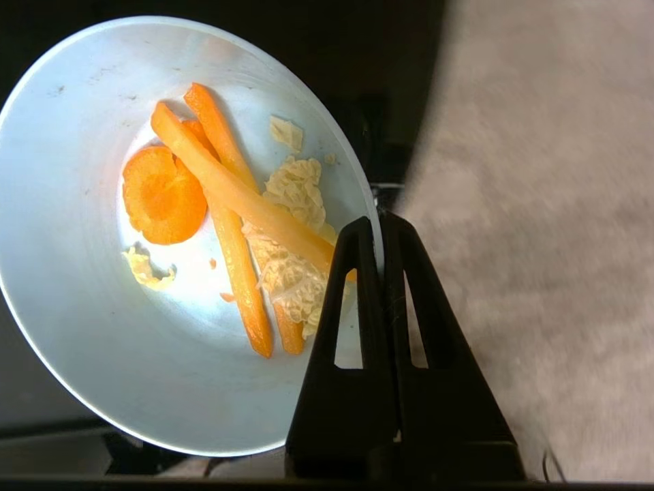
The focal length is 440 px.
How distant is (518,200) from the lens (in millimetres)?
725

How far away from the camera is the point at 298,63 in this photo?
0.280m

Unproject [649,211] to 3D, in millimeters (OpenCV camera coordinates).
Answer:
(530, -55, 711)

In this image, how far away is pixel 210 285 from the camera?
171 mm

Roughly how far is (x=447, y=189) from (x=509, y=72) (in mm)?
200

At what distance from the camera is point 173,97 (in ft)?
0.507

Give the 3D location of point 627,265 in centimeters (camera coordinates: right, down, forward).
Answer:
(51.4, 3.4, 74.1)

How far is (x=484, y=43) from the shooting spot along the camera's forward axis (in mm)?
666

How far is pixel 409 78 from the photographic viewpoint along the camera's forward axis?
279mm

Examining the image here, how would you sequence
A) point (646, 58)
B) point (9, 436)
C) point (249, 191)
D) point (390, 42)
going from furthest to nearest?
point (646, 58) > point (9, 436) > point (390, 42) > point (249, 191)

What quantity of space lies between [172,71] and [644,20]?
0.768 meters

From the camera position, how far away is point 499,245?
75.0 centimetres

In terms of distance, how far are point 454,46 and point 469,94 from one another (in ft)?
0.247

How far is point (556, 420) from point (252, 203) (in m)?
0.917

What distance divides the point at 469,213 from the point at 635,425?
0.552 m

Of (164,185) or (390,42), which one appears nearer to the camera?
(164,185)

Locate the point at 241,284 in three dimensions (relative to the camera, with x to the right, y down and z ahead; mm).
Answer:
(-29, 13, 152)

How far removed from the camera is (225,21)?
0.279 metres

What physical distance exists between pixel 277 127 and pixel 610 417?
96.4 cm

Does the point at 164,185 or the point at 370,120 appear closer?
the point at 164,185

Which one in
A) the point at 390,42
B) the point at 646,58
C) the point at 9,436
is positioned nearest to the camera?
the point at 390,42

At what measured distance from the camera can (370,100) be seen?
284 mm

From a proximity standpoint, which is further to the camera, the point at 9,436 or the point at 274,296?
the point at 9,436
